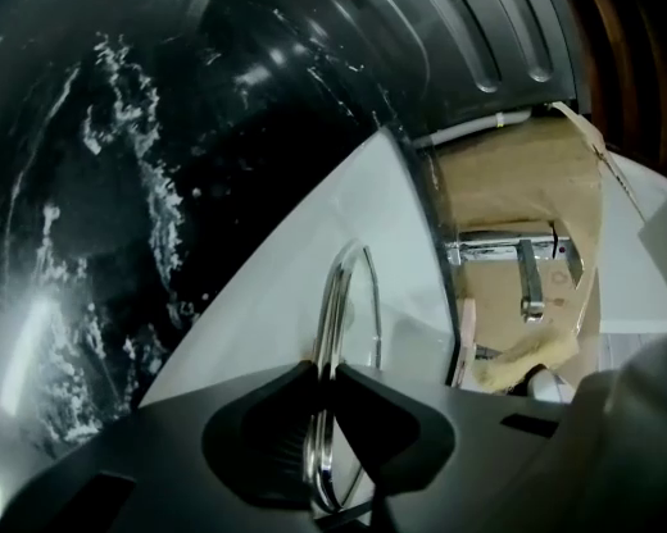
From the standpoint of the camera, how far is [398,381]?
0.073 meters

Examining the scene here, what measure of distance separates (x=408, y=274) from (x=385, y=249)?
58 millimetres

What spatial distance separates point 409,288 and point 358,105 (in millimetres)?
290

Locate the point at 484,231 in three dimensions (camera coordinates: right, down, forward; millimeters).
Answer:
(244, -57, 272)

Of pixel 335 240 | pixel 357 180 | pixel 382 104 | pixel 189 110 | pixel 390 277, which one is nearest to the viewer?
pixel 189 110

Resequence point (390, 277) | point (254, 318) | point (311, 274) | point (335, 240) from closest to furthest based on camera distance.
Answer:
point (254, 318) < point (311, 274) < point (335, 240) < point (390, 277)

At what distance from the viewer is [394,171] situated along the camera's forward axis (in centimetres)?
20.0

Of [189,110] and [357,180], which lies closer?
[189,110]

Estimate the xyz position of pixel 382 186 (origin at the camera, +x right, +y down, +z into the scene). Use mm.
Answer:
(59, -95, 220)

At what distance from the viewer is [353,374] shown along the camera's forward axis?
0.275 feet

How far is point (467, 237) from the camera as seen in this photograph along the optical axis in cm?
27.2

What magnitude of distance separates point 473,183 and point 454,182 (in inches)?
1.37

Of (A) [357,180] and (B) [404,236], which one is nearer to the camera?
(A) [357,180]

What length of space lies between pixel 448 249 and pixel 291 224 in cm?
21.6

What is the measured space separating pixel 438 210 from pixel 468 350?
348mm

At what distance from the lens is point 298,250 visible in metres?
0.210

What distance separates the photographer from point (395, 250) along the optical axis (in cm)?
28.2

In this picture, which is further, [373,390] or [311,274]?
[311,274]

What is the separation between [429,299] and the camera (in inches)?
12.56

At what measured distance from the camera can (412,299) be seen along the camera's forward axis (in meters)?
0.342

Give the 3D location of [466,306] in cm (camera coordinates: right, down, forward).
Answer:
(28.0, 8.3, 36.4)

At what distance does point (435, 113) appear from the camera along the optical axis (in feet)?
0.936

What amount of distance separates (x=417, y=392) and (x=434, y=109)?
1.402 feet
